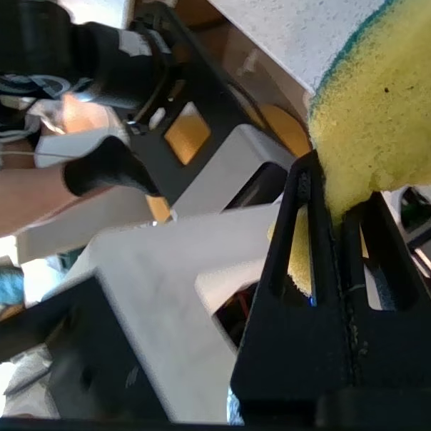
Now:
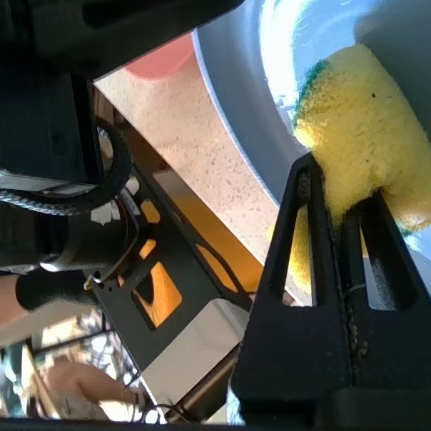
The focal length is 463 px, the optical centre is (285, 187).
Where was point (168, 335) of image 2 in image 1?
[195, 169]
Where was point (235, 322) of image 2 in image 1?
[258, 147]
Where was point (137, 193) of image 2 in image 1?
[167, 33]
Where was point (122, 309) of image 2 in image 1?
[154, 150]
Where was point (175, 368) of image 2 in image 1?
[203, 197]
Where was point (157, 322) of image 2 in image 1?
[185, 161]
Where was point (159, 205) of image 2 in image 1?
[190, 47]
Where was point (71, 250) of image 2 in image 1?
[102, 78]
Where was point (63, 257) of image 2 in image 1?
[95, 84]
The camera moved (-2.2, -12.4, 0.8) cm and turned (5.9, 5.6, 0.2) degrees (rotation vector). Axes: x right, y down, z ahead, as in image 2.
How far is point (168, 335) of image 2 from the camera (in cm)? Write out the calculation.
In image 1: (195, 169)
Lens distortion: small
Without the rotation = (195, 169) rotated by (-5.9, -5.6, -0.2) degrees = (147, 217)
Disparity in y = 217 - 335 = -118 px
Pixels from centre = 217 - 187 = 30 px
Depth = (focal length * move down - pixels from centre * move ahead) / disparity = (463 * (-12.4) - 30 * 0.8) / (-118) = (-5741.2 - 24) / (-118) = -5765.2 / (-118) = 48.9 cm
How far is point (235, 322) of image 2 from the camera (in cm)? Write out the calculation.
In image 1: (258, 147)
Lens distortion: small
Without the rotation = (258, 147) rotated by (-5.9, -5.6, -0.2) degrees = (212, 195)
Disparity in y = 195 - 322 = -127 px
Pixels from centre = 195 - 187 = 8 px
Depth = (focal length * move down - pixels from centre * move ahead) / disparity = (463 * (-12.4) - 8 * 0.8) / (-127) = (-5741.2 - 6.4) / (-127) = -5747.6 / (-127) = 45.3 cm
